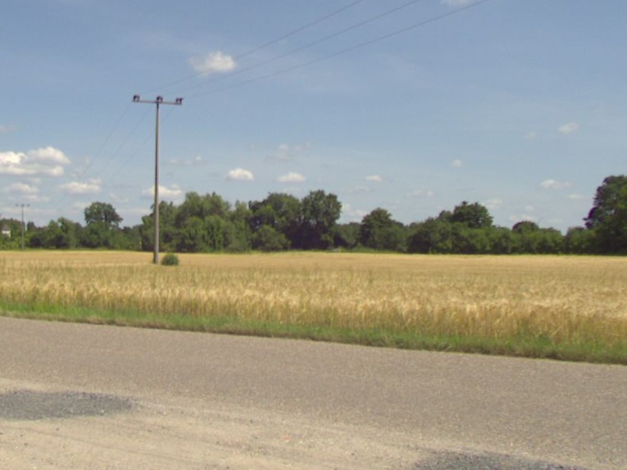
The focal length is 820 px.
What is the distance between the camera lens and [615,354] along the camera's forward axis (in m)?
10.2

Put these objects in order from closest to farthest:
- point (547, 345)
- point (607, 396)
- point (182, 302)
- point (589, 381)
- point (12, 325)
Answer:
point (607, 396)
point (589, 381)
point (547, 345)
point (12, 325)
point (182, 302)

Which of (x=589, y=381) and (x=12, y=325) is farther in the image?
(x=12, y=325)

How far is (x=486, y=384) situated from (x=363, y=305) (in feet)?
17.1

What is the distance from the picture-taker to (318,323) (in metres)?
13.8

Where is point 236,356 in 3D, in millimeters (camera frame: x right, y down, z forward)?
(-955, 1442, 9947)

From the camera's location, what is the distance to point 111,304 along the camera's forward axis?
15853 mm

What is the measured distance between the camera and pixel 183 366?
9.19m

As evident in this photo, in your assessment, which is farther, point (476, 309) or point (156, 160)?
point (156, 160)

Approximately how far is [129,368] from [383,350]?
347 centimetres

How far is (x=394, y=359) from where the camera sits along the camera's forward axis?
32.8 ft

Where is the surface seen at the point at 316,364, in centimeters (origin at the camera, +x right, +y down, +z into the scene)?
(1, 144, 945)

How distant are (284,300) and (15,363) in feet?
20.1

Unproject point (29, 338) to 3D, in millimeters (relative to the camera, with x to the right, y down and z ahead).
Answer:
(-4070, 1452, 11288)

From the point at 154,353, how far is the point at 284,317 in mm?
4384

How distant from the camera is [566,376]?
9086mm

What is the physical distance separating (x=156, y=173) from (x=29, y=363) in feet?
172

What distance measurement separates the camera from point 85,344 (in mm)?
10836

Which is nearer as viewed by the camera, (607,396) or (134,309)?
(607,396)

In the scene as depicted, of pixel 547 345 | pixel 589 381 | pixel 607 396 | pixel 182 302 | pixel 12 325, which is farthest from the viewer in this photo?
pixel 182 302

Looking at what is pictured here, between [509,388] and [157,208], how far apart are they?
54.2m

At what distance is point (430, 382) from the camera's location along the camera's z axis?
8365 millimetres

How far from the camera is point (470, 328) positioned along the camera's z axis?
12.6 m
